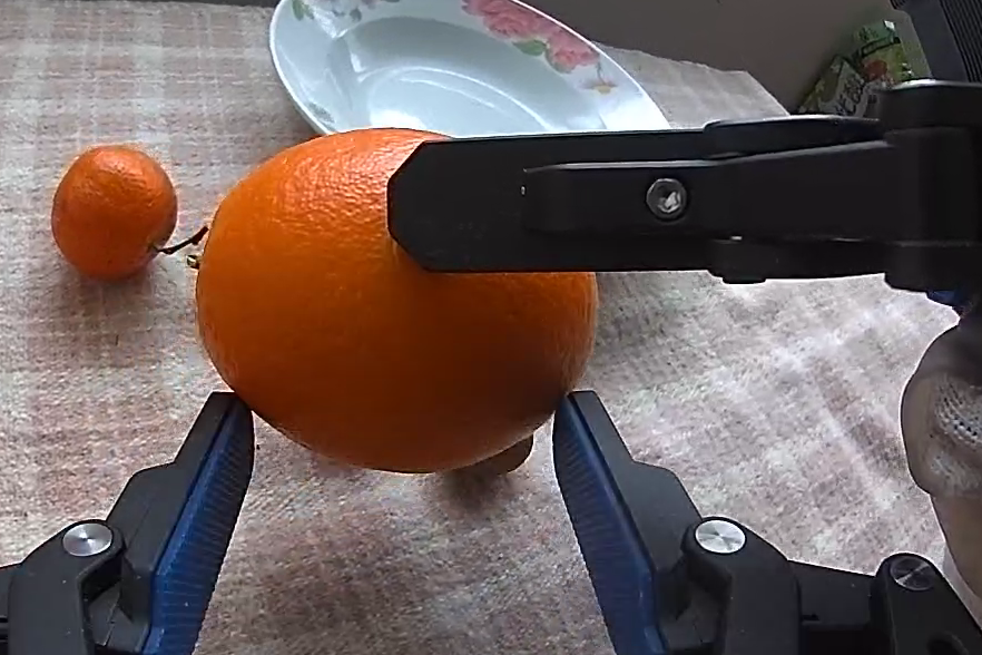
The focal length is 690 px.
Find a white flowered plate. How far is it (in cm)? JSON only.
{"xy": [364, 42], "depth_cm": 29.1}
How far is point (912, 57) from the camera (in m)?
0.740
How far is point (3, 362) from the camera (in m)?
0.156
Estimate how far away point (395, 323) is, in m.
0.101
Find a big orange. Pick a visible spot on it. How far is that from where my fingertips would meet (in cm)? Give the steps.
Where the fingertips would meet: at (403, 407), depth ≈ 13.1 cm
Big orange: at (376, 360), depth ≈ 10.2 cm
Forward = object depth - fingertip depth = 10.2 - 13.1 = -2.9 cm
Right of the fingertips ≈ -0.4 cm
Down from the fingertips ≈ -1.5 cm
Distance = √(forward² + right² + down²) = √((-2.9)² + (-0.4)² + (-1.5)²) = 3.3 cm
